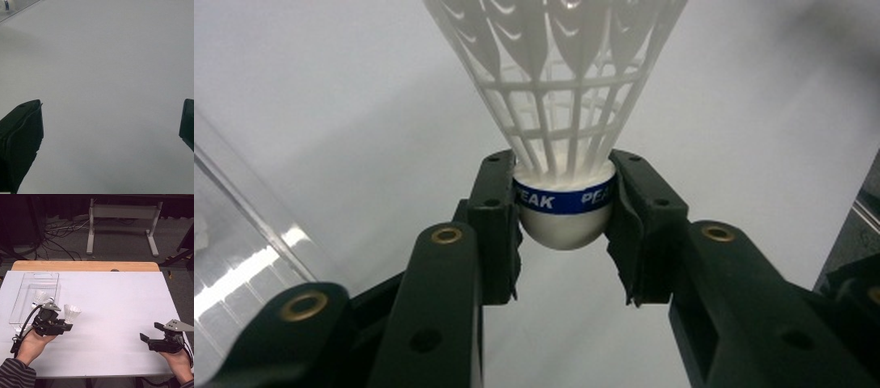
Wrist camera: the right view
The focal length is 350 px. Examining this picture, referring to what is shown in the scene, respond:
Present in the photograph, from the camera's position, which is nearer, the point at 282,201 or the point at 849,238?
the point at 282,201

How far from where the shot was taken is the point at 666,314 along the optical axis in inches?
7.42

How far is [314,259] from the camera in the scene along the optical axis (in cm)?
15.8

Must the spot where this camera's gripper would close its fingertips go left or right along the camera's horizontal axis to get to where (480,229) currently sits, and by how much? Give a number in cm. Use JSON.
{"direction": "left", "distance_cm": 1.8}

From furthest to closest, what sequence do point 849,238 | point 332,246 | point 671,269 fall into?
point 849,238 > point 332,246 > point 671,269

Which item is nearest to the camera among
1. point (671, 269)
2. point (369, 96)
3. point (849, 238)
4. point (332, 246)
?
point (671, 269)

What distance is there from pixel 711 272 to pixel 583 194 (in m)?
0.035

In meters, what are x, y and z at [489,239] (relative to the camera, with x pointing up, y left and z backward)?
(-0.011, 0.011, -0.082)

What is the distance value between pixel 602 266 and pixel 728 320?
13.4 centimetres

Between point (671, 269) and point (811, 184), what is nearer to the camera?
point (671, 269)

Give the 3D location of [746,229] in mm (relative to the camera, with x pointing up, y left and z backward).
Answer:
(-23, -132, -220)

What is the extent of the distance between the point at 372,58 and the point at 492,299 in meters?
0.175

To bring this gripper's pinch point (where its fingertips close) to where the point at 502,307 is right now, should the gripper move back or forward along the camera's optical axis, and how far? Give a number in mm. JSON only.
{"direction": "forward", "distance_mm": 63}

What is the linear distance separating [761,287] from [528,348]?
0.128m

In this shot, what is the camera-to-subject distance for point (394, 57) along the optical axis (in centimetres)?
20.4

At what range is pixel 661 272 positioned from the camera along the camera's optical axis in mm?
85

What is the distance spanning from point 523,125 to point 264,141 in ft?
0.529

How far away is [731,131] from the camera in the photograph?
0.247 m

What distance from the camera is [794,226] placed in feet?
0.756

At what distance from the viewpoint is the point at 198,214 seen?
0.153 m

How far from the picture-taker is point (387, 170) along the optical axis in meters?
0.180

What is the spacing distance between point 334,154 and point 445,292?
150 mm

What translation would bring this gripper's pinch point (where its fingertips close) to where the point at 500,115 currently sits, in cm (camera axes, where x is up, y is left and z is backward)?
(1.3, 1.3, 3.0)

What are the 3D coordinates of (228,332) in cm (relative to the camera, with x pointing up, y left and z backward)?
(-5.6, 12.5, -14.2)

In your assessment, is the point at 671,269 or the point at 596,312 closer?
the point at 671,269

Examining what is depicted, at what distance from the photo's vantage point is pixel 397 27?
0.212 meters

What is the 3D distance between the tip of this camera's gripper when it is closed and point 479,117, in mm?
111
